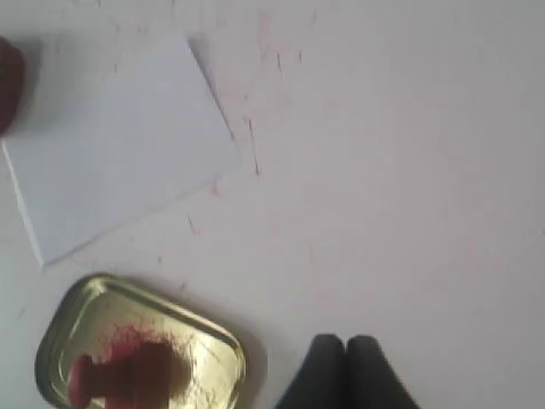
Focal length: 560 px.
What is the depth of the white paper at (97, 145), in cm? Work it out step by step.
True size ≈ 15.0 cm
Edge pixels: (16, 186), (209, 89)
Size in pixels = √((209 - 16)² + (186 - 89)²) = 216 px
Distance = focal length · true size / size in pixels = 560 · 15.0 / 216 = 38.9 cm
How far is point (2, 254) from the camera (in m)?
0.376
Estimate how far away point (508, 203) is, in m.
0.298
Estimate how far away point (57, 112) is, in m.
0.391
